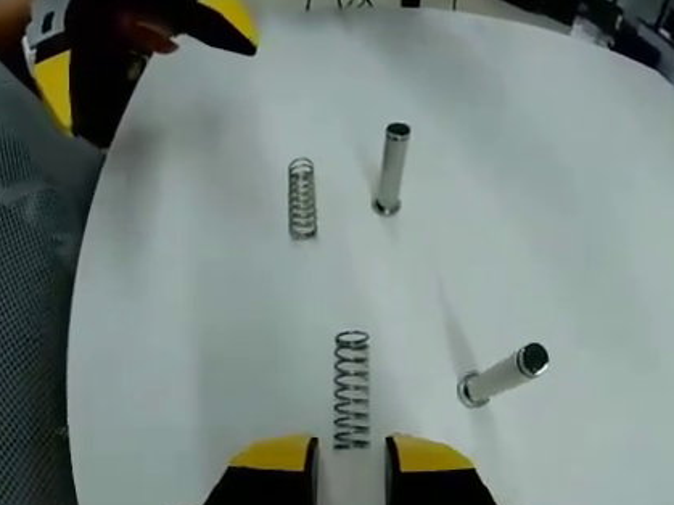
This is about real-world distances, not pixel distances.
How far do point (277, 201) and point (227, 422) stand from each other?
128mm

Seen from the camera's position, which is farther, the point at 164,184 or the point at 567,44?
the point at 567,44

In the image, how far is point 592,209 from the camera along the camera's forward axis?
8.24 inches

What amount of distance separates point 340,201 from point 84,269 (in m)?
0.174

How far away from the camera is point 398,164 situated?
16.7 cm

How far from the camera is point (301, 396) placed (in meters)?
0.141

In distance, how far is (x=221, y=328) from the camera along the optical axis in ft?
0.522

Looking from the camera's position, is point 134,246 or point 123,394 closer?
point 123,394

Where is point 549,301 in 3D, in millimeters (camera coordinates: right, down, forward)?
(121, 25, 167)

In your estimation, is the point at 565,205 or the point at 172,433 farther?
the point at 565,205

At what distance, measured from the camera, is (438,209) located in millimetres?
201

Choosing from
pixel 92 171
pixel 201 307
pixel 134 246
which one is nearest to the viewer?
pixel 201 307

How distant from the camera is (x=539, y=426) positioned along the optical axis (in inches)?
5.06

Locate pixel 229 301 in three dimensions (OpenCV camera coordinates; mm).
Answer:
(-55, 24, 168)

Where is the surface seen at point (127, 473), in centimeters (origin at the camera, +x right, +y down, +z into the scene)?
(-10.3, 10.3, 11.6)

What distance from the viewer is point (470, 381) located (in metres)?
0.134

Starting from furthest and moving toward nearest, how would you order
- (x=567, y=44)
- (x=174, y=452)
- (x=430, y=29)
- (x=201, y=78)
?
(x=567, y=44) > (x=430, y=29) > (x=201, y=78) > (x=174, y=452)

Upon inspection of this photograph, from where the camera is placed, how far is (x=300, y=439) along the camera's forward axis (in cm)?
10.0

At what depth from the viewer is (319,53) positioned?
325mm

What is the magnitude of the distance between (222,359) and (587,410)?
7.57 inches

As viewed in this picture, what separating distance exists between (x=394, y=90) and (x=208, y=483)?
31.4cm

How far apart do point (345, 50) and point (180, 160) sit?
0.220m

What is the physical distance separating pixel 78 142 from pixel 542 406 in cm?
37.8
